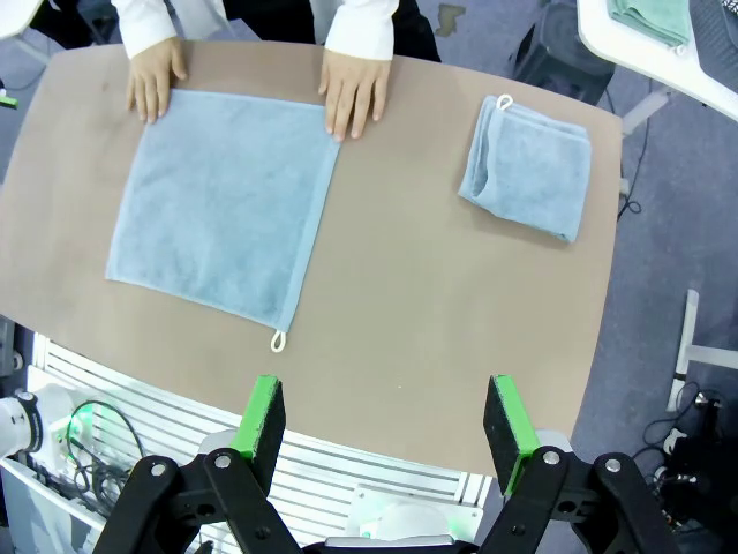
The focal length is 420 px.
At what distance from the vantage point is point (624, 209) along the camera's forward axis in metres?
1.42

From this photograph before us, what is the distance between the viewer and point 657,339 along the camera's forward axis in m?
1.38

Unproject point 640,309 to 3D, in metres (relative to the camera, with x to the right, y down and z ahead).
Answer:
(1.049, 0.095, 1.393)

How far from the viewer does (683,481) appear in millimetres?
1100

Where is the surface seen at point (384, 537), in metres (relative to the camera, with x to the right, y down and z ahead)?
(0.022, 0.420, 0.612)

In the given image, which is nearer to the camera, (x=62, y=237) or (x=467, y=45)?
(x=62, y=237)

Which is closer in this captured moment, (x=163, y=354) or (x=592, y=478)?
(x=592, y=478)

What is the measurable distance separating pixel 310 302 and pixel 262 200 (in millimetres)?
169

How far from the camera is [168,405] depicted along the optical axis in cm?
73.9

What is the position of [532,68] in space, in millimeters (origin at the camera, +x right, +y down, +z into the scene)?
(522, -702, 1160)

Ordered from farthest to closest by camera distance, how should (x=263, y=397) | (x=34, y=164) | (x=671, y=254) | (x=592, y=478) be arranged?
(x=671, y=254) > (x=34, y=164) > (x=263, y=397) > (x=592, y=478)

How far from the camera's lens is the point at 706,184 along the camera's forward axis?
139.1 cm

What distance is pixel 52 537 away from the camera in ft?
2.16

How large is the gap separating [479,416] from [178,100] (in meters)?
0.70

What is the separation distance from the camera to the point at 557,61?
3.482ft

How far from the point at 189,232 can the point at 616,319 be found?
146.7 centimetres

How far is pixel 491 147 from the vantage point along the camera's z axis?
1.790 ft

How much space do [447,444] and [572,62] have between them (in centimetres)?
114.6

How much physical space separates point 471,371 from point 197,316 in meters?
0.41

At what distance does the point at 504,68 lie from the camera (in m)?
1.48

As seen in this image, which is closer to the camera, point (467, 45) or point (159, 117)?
point (159, 117)

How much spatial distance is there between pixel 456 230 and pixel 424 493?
469mm

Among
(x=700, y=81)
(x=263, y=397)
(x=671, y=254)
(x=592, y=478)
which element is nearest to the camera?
(x=592, y=478)
